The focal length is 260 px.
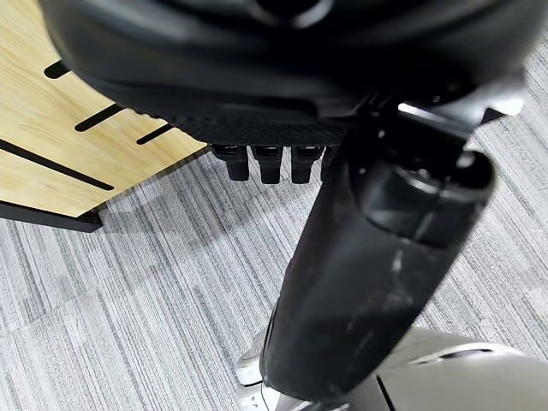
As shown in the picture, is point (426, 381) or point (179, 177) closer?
point (426, 381)

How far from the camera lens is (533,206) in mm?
573

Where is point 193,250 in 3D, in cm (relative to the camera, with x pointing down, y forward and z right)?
(8.4, 61.9, -22.4)

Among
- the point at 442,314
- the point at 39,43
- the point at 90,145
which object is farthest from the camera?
the point at 442,314

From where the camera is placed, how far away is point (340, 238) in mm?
54

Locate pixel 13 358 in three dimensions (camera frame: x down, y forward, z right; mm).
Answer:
(343, 605, -657)

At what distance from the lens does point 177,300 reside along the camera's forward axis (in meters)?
0.600

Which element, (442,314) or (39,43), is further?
(442,314)

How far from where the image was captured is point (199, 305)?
0.593m

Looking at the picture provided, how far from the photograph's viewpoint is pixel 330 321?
64mm

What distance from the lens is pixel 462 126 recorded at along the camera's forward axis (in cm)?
4.8

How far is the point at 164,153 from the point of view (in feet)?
1.746

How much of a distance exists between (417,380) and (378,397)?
18 mm

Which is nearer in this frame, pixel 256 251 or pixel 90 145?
pixel 90 145

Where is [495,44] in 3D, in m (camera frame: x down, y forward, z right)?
(-0.027, 0.041, 0.033)

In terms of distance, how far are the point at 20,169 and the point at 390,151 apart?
0.544 m

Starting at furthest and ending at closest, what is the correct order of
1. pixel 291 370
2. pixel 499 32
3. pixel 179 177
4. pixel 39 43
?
pixel 179 177, pixel 39 43, pixel 291 370, pixel 499 32

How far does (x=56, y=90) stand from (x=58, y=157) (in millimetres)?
131

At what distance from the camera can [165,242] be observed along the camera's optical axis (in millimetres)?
628

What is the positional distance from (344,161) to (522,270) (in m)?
0.706

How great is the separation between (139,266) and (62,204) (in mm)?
204

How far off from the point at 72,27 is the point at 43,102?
400 millimetres

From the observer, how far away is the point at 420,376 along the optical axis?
0.325 ft
